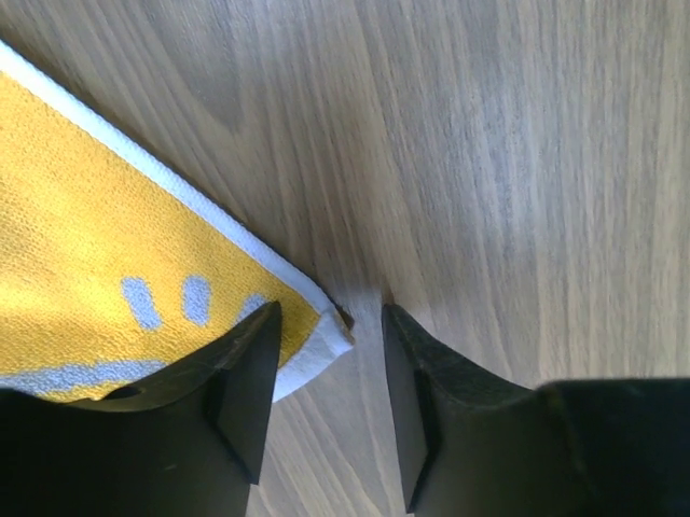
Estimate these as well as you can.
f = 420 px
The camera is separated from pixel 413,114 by 0.12 m.
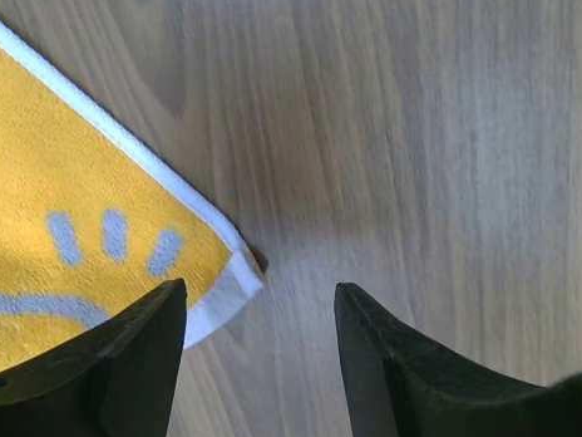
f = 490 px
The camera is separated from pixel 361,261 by 0.17 m.
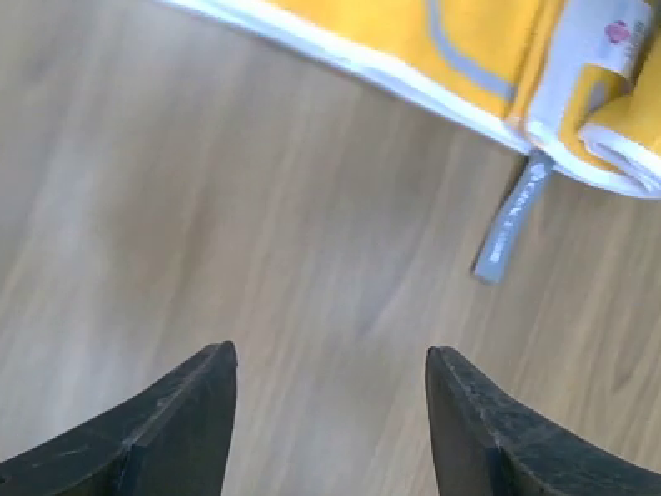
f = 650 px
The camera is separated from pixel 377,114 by 0.27 m.
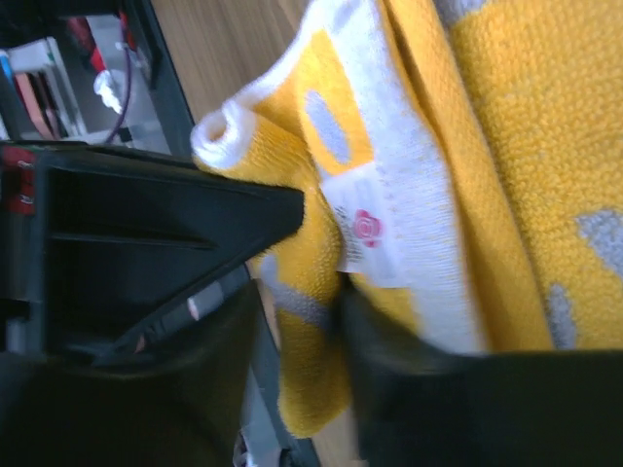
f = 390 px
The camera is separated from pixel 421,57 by 0.07 m.
